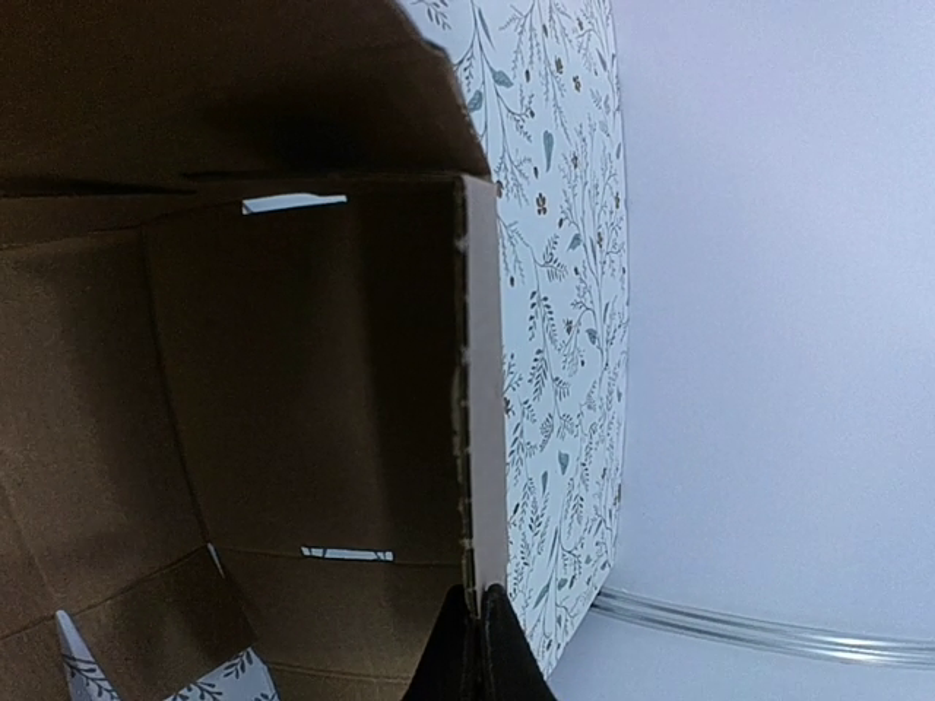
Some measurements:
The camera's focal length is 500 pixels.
**Question:** teleop check: sideways distance from claw to the box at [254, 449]?
**Answer:** 6.2 centimeters left

**Question:** How far is the box in front of your fingers, counting only the direction they point?
**Answer:** Approx. 4.5 centimeters

